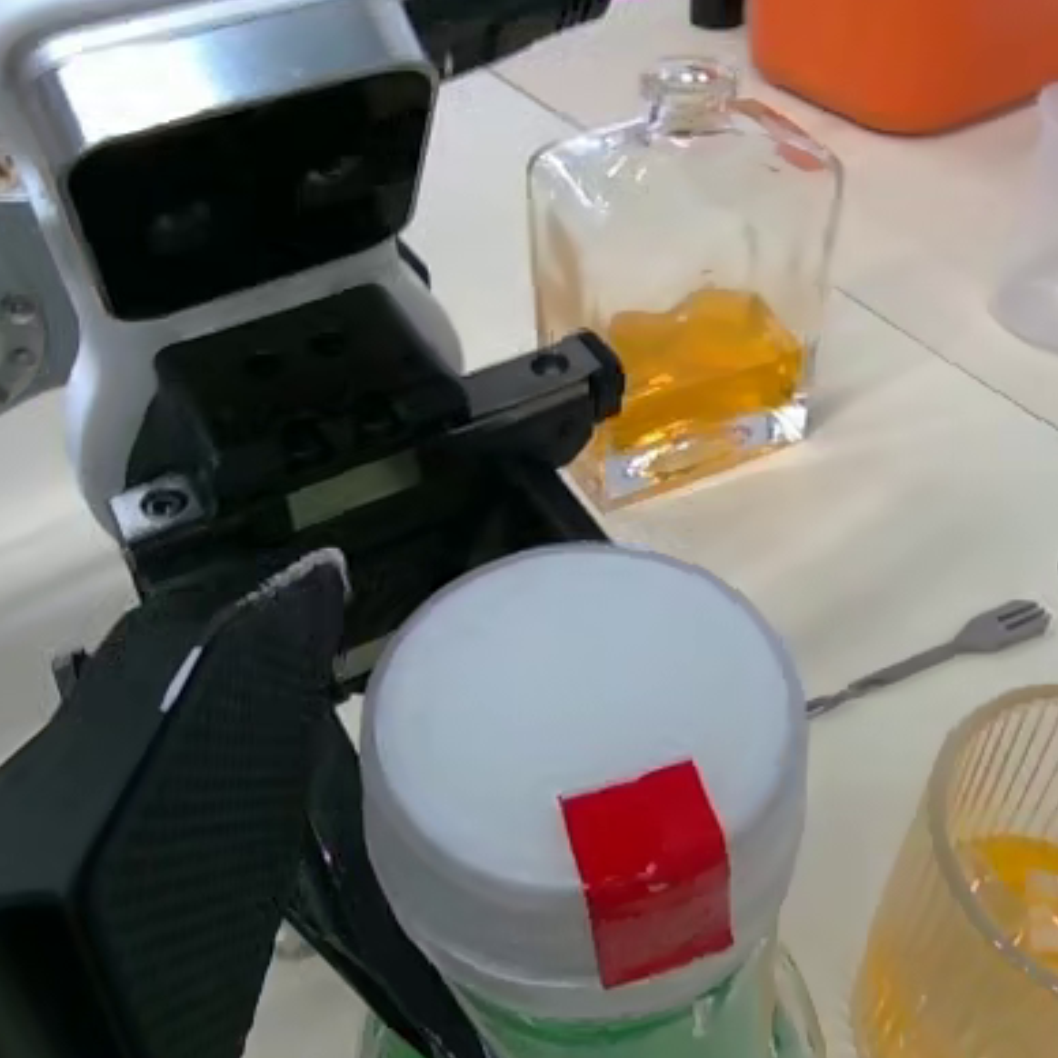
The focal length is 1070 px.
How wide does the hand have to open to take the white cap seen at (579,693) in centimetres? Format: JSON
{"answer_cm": 3.4}

